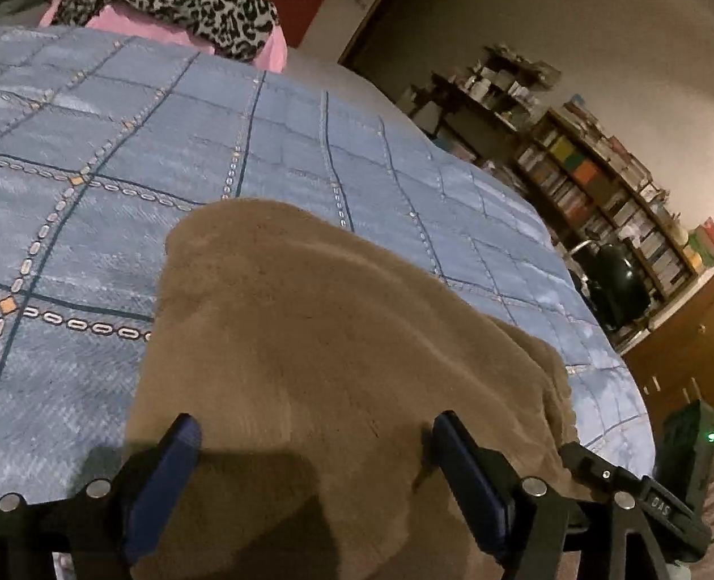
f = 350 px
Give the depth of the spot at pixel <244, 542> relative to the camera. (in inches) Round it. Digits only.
3
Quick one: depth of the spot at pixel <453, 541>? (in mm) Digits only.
102
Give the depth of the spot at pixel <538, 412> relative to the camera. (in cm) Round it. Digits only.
19
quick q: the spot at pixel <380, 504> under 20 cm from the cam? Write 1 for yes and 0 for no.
1
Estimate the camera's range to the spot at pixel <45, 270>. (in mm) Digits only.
151
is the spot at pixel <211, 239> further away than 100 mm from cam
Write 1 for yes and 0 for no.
1
